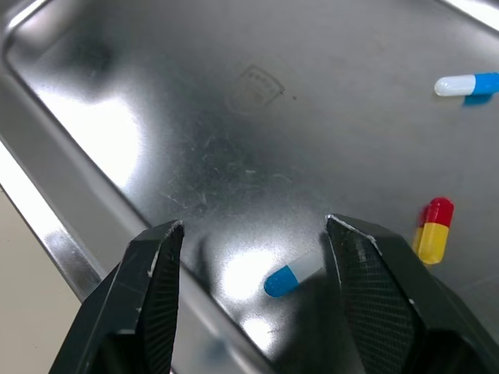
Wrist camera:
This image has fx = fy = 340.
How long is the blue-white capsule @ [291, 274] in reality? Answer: 2 cm
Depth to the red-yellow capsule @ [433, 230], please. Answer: 11 cm
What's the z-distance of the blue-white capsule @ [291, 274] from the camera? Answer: 11 cm
